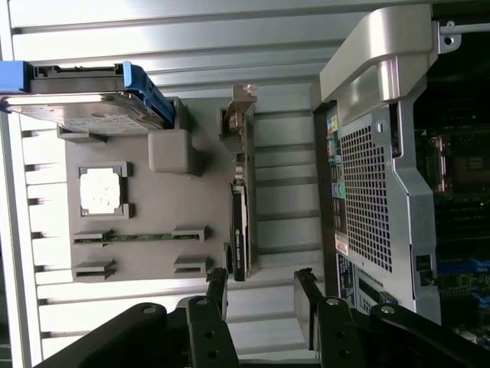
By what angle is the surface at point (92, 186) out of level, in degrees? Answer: 1
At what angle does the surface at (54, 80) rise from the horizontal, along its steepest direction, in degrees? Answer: 2
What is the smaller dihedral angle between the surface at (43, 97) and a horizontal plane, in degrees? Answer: 42
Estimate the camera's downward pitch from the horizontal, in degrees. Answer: 90
